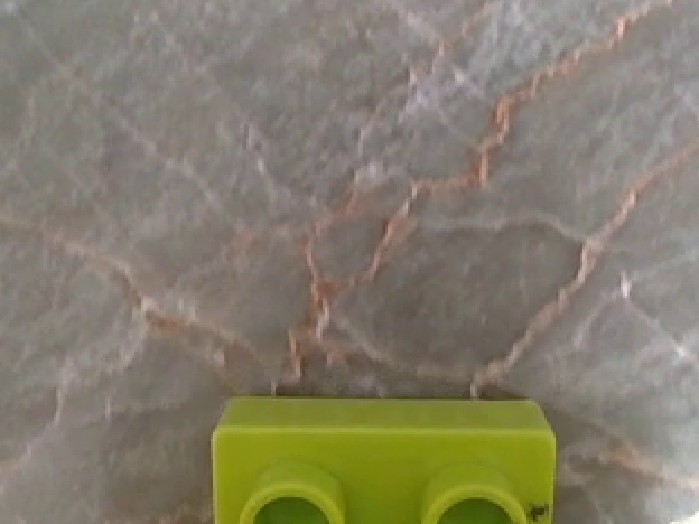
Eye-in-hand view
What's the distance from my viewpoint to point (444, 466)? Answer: Approximately 7.8 cm.
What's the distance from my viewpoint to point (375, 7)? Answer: Approximately 8.5 cm.
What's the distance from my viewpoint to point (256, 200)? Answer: Approximately 8.8 cm.
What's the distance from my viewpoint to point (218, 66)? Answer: Approximately 8.7 cm.
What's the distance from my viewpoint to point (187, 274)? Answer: Approximately 8.9 cm.
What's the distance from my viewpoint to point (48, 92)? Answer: Approximately 8.7 cm.
